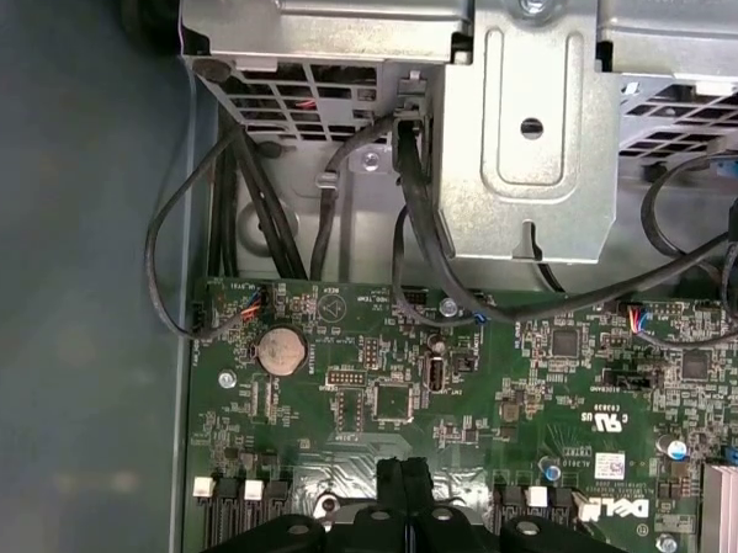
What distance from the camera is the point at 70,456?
0.440 feet

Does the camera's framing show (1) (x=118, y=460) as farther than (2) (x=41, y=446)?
Yes

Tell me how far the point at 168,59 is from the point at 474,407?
0.187 m

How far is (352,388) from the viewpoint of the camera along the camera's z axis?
213mm

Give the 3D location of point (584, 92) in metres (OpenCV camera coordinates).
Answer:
(0.058, -0.050, 0.131)

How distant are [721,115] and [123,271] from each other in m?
0.205

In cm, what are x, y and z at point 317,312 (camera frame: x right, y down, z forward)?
(-2.2, 1.5, 21.3)

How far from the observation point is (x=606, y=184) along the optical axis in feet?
0.430

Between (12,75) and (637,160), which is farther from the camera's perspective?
(637,160)

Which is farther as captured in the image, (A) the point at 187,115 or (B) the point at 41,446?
(A) the point at 187,115

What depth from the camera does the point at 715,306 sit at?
8.35 inches

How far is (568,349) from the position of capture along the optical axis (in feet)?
0.697

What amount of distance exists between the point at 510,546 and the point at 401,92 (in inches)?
5.04

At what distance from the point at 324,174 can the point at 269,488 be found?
137 millimetres

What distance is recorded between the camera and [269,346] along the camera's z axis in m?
0.207

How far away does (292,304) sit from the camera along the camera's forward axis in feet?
0.698

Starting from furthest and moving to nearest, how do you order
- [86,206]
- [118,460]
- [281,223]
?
[281,223]
[118,460]
[86,206]

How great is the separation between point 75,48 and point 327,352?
13.9cm

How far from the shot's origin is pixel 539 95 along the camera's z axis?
131 mm

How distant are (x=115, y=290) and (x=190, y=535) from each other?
12.1cm

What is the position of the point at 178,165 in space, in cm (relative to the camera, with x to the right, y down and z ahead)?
(-7.6, -4.4, 19.5)

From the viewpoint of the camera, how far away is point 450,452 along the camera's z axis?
212mm

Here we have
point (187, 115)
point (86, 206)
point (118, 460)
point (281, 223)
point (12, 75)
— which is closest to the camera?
point (12, 75)
